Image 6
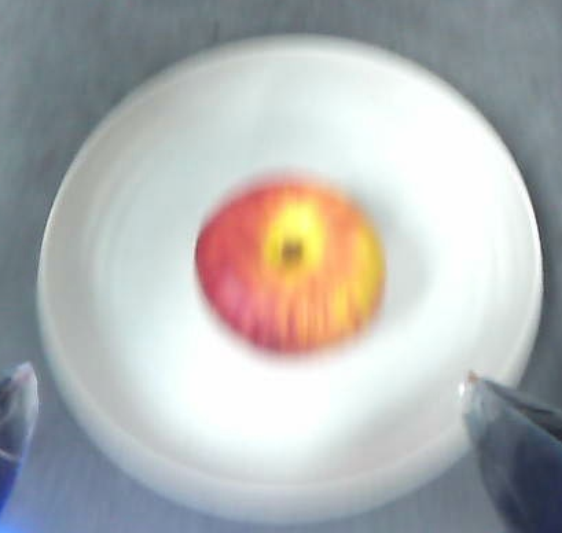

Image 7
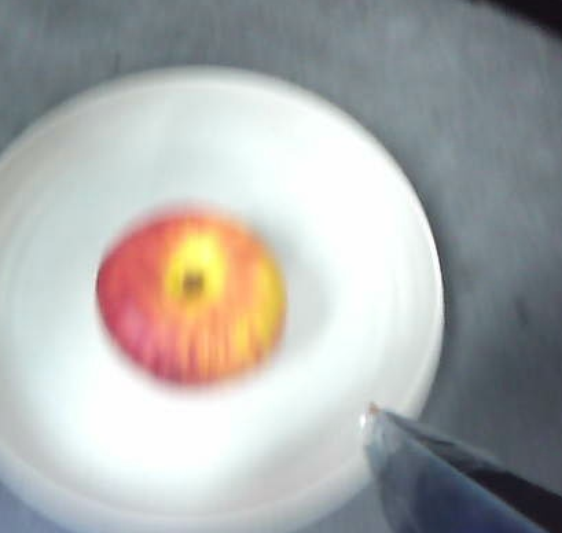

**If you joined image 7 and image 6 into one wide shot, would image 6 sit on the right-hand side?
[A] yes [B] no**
[B] no

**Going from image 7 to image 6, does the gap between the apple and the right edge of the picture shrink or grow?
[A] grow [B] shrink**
[B] shrink

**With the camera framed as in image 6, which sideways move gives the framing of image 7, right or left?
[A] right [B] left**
[A] right

